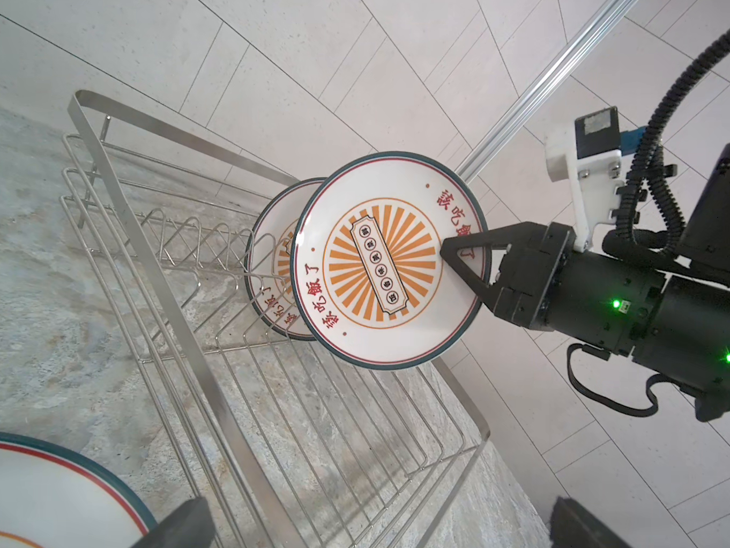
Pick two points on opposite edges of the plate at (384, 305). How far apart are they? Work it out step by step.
Actual size ≈ 18.0 cm
Edges: (380, 368), (394, 152)
Size in pixels = √((394 − 380)² + (368 − 152)²) = 216 px
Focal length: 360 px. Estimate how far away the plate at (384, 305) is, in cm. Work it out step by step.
Depth = focal length × actual size / size in pixels = 360 × 18.0 / 216 = 30.0 cm
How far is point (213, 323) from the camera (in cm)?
38.1
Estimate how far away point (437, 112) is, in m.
0.700
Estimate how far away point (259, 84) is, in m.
0.506
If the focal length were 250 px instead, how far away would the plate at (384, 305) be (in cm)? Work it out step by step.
Depth = focal length × actual size / size in pixels = 250 × 18.0 / 216 = 20.8 cm
